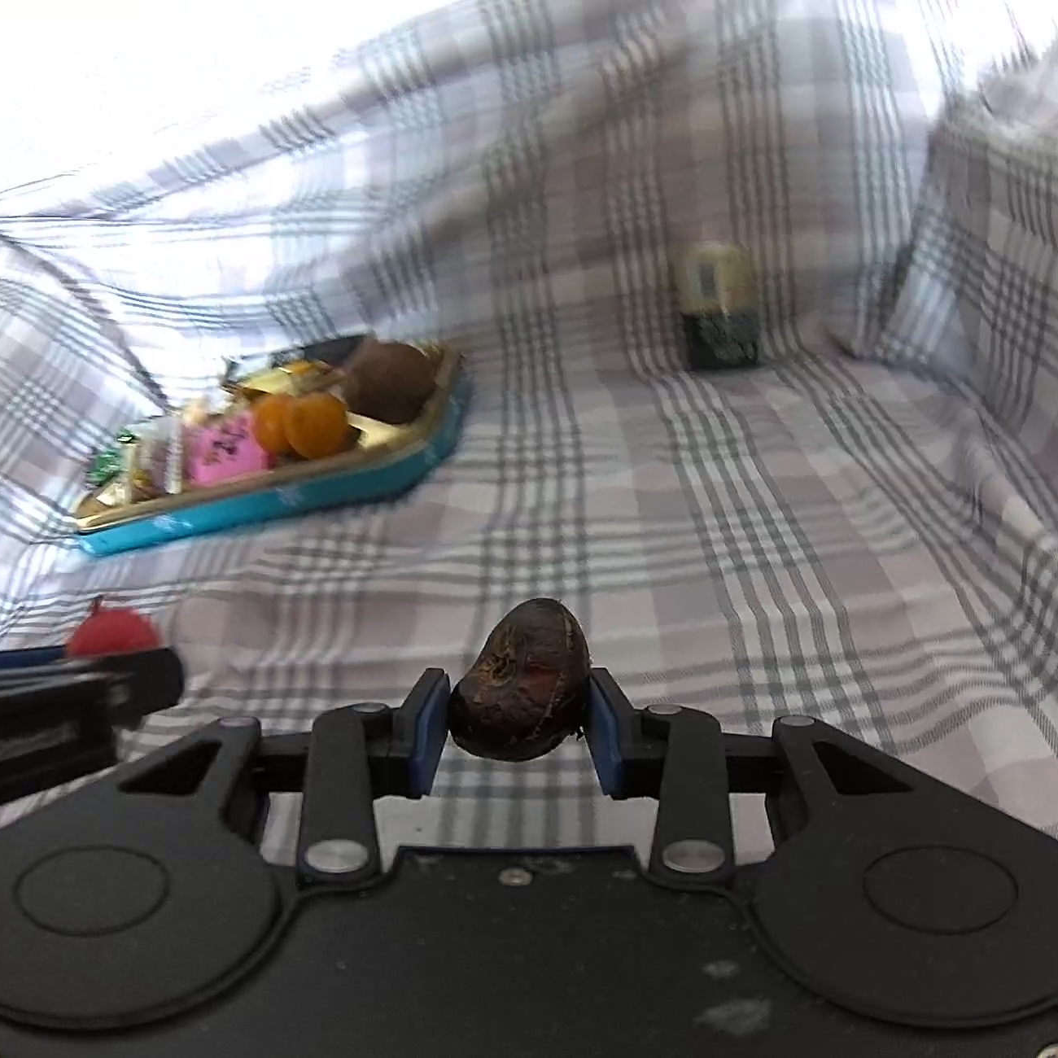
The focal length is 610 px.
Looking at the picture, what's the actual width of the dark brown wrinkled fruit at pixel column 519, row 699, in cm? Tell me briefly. I'd put it at 2.8 cm.
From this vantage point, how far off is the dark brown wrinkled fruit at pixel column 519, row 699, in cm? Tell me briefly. It's roughly 12.6 cm from the lens.
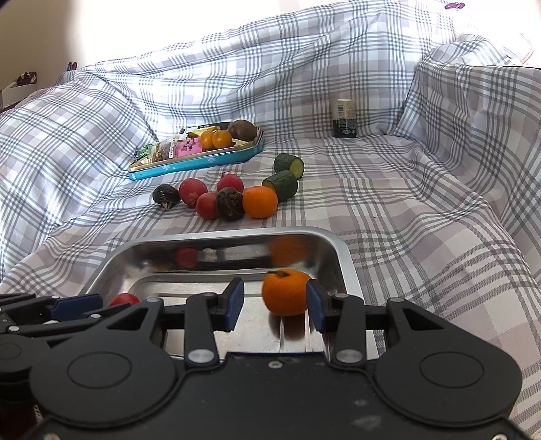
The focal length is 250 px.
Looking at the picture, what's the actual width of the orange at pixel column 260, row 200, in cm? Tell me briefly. I'd put it at 3.9 cm.
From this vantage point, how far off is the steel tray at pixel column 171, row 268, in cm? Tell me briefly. It's roughly 25.2 cm from the lens.
